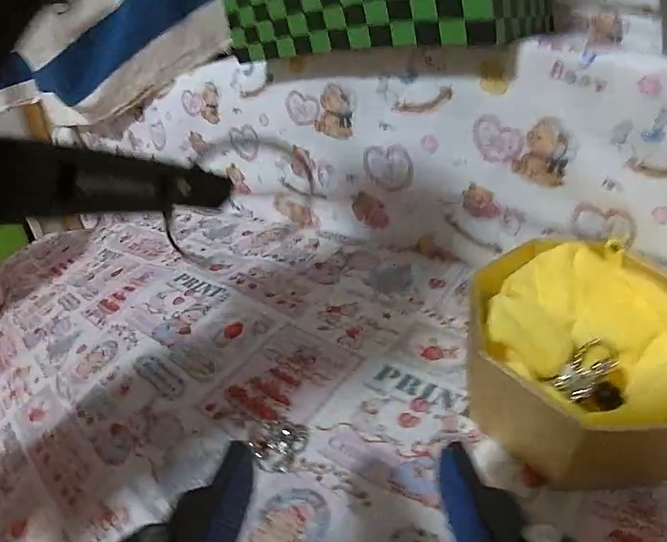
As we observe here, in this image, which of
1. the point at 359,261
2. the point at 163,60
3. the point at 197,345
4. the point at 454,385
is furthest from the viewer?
the point at 163,60

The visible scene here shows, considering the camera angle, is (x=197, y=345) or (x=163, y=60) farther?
(x=163, y=60)

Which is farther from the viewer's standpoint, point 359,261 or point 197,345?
point 359,261

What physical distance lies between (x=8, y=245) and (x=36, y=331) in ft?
3.843

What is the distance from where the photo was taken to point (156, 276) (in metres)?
0.317

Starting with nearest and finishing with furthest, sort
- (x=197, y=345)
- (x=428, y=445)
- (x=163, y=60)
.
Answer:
(x=428, y=445), (x=197, y=345), (x=163, y=60)

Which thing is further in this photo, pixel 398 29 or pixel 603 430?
pixel 398 29

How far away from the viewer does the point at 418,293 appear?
254 mm

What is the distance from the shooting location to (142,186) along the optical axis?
4.37 inches

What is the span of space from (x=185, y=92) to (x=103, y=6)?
0.134m

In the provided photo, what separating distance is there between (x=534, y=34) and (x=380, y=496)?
245mm

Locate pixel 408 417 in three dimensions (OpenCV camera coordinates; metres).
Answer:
(0.032, 0.062, 0.180)

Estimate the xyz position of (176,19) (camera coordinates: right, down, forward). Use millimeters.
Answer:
(-131, -218, 313)

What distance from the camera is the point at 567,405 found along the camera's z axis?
12.5cm

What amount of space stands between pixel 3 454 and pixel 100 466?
0.084m

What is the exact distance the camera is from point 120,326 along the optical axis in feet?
0.895

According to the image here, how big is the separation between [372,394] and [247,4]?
0.781 ft

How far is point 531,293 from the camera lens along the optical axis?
7.70 inches

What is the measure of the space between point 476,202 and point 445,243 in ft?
0.129

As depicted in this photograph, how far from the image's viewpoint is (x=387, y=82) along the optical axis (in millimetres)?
236

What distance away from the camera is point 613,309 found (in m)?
0.181

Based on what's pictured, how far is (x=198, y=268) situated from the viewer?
317 mm

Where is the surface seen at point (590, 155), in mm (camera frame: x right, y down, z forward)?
(123, -61, 183)
